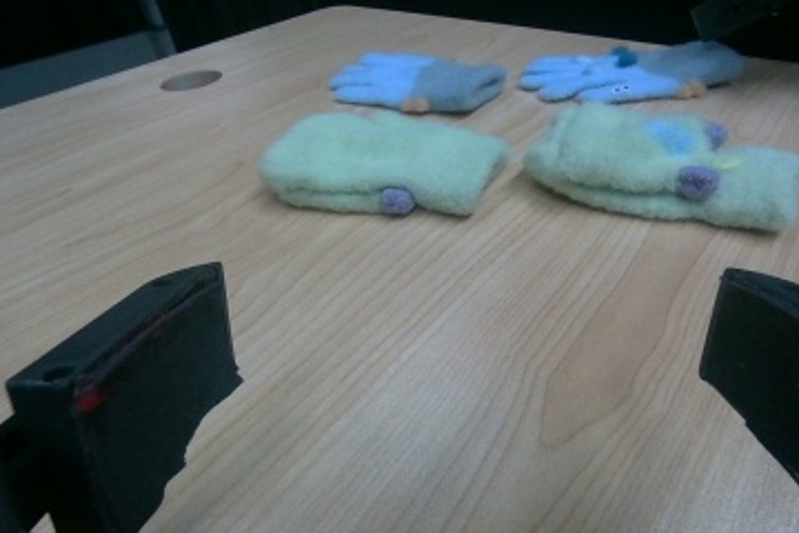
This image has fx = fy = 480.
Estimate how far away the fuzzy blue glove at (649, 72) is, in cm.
31.3
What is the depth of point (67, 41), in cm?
133.5
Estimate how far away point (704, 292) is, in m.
0.179
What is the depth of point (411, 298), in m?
0.185
